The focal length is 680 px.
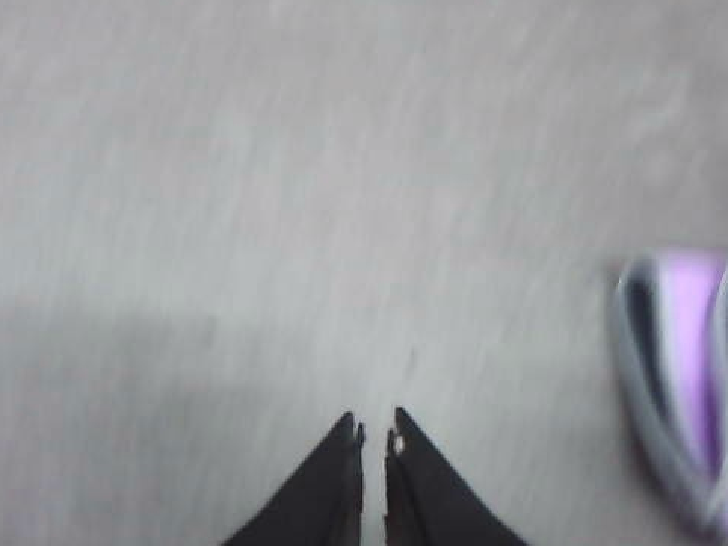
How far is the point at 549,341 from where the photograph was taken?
26.3 cm

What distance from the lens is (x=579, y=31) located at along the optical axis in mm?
371

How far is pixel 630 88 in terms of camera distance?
35.0 centimetres

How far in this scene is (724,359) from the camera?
0.240 meters

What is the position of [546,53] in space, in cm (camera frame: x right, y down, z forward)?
(9.5, -11.5, 35.8)

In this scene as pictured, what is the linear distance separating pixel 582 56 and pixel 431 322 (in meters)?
0.187

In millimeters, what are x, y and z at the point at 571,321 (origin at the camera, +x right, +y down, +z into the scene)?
(82, 19, 269)

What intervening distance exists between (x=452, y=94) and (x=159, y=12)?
0.150 m

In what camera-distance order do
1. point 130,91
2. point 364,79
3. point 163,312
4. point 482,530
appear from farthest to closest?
1. point 364,79
2. point 130,91
3. point 163,312
4. point 482,530

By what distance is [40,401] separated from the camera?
0.229 m

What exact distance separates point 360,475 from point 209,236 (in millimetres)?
186

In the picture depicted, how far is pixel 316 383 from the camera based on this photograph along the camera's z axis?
0.243 meters

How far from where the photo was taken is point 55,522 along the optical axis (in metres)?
0.209

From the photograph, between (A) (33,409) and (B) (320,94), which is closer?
(A) (33,409)

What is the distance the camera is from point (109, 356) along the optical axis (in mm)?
240

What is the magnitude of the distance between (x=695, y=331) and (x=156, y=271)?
0.652 ft

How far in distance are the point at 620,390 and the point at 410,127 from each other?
0.147 meters

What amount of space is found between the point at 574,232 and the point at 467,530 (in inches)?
8.99

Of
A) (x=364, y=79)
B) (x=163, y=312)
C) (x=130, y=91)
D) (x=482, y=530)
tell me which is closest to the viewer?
(x=482, y=530)

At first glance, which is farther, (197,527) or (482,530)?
(197,527)

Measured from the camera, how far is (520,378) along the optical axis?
0.253 meters

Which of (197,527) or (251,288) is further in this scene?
(251,288)

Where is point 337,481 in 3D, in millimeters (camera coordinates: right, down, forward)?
(-4, 29, 97)
